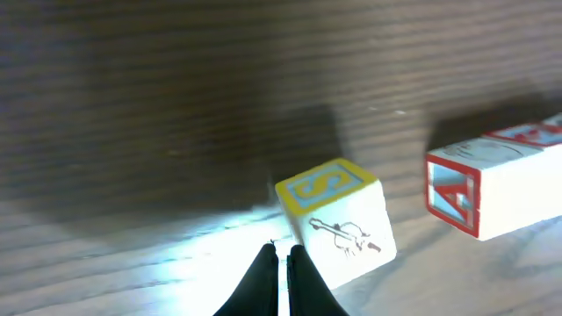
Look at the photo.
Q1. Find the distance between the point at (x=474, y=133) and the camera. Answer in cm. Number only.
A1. 13.4

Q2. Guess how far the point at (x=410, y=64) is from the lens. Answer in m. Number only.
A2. 0.116

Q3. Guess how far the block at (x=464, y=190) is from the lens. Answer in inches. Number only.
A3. 4.3

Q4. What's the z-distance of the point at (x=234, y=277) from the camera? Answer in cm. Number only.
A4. 12.0

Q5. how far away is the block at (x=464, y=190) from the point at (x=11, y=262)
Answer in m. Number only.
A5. 0.166

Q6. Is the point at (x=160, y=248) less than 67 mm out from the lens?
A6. No.

